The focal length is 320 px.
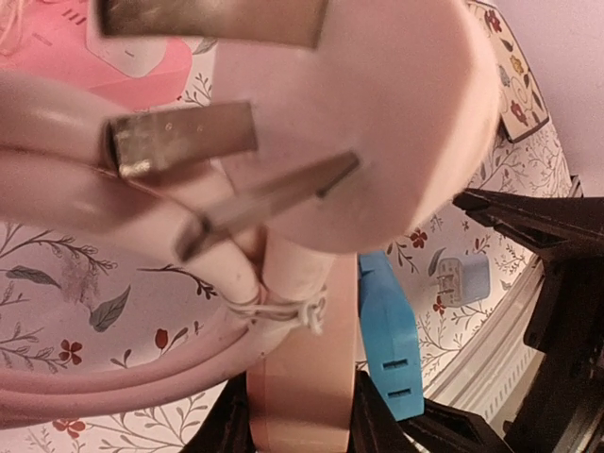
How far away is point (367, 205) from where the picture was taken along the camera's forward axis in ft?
0.15

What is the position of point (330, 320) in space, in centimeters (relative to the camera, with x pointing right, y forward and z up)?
(0.8, 7.5, -2.4)

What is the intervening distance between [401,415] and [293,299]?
63 millimetres

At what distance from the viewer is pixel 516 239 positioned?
0.446 feet

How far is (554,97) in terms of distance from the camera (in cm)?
45.4

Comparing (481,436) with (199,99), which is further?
(199,99)

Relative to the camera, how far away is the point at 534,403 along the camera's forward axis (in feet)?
0.35

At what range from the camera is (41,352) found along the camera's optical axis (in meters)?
0.13

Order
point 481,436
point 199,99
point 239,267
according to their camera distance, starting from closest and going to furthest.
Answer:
point 239,267
point 481,436
point 199,99

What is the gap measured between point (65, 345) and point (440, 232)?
0.28 m

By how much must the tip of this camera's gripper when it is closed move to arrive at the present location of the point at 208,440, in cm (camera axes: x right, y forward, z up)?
(-2.0, -3.7, 0.5)

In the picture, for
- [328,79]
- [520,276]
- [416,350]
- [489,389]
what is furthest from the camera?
[520,276]

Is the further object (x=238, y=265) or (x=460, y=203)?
(x=460, y=203)

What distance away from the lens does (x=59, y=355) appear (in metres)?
0.13

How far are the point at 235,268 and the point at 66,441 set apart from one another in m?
0.18

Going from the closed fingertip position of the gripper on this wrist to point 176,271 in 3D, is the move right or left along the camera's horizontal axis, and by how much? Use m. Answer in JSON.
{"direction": "left", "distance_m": 0.068}

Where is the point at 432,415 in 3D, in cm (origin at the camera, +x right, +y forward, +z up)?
(6.3, 12.3, -9.1)

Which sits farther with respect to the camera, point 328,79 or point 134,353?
point 134,353

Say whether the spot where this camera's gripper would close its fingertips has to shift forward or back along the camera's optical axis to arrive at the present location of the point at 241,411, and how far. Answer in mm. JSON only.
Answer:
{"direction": "back", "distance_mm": 22}

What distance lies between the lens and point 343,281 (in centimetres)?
7.9

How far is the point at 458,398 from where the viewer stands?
252mm

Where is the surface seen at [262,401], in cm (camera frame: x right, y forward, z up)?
(-0.9, 7.1, -4.5)

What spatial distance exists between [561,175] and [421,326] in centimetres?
44.3

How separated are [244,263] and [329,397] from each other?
0.04 meters

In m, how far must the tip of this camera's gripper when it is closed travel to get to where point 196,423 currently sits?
0.11

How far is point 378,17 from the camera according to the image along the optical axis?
3.4 centimetres

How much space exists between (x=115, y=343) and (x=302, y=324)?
0.13 meters
